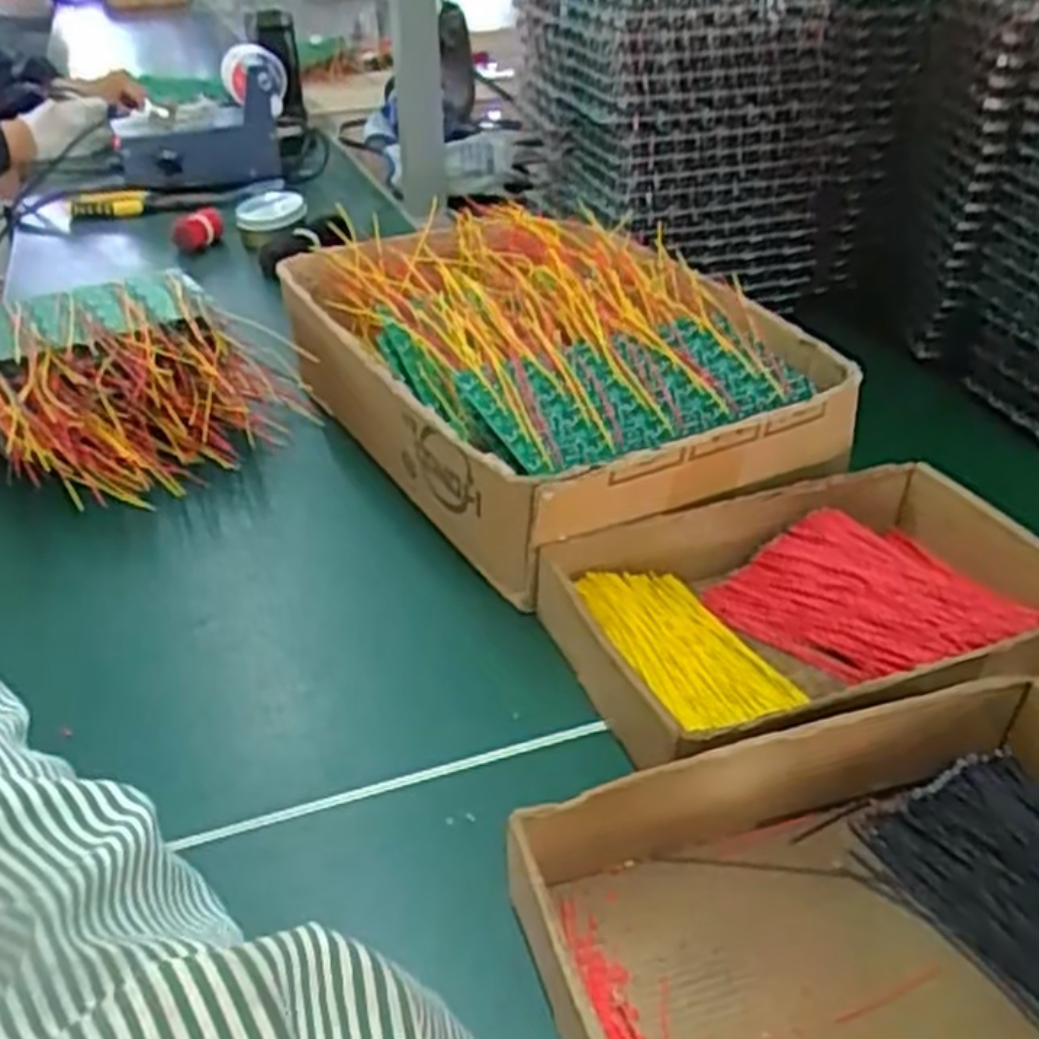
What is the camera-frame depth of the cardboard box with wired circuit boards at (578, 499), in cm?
66.0
